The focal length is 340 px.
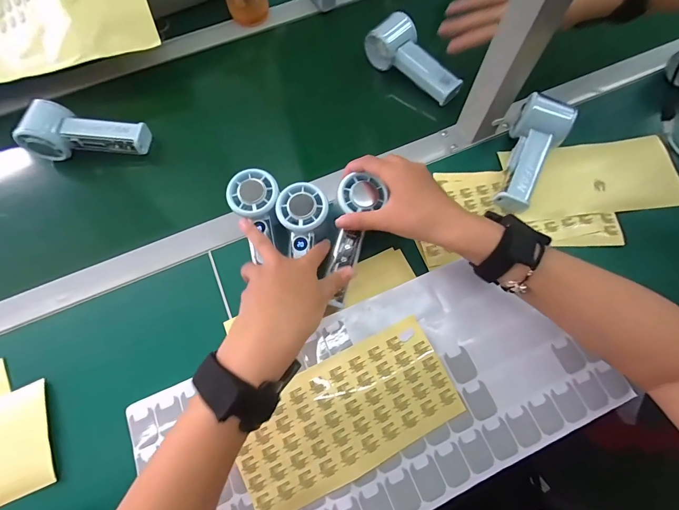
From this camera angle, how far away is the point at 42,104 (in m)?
0.443

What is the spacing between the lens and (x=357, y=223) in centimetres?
35.8

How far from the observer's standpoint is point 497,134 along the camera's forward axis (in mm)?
468

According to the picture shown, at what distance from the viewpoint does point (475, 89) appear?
411 millimetres

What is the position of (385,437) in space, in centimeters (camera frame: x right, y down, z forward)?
(4.3, 17.3, 31.9)

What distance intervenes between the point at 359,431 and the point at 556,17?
1.418 ft

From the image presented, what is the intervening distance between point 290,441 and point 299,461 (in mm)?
19

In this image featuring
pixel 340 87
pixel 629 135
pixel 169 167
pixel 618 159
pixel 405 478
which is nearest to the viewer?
pixel 405 478

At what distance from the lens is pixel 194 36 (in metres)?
0.567

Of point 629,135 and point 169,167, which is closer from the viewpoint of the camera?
point 629,135

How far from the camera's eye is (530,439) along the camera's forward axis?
325 mm

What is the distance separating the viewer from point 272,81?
3.145 ft

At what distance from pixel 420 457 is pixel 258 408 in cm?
18.1

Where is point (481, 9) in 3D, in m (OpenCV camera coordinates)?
(0.170, -0.293, 0.403)

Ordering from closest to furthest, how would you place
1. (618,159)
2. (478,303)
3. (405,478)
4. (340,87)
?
1. (405,478)
2. (478,303)
3. (618,159)
4. (340,87)

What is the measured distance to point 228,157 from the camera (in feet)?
3.681

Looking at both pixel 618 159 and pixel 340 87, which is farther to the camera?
pixel 340 87

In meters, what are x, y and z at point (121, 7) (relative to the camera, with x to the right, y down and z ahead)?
(-0.300, -0.341, 0.463)

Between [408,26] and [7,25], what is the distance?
57.0cm

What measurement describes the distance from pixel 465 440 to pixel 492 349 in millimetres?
93

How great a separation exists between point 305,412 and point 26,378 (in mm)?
321

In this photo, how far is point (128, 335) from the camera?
44.7 cm

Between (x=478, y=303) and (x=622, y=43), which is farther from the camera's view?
(x=622, y=43)
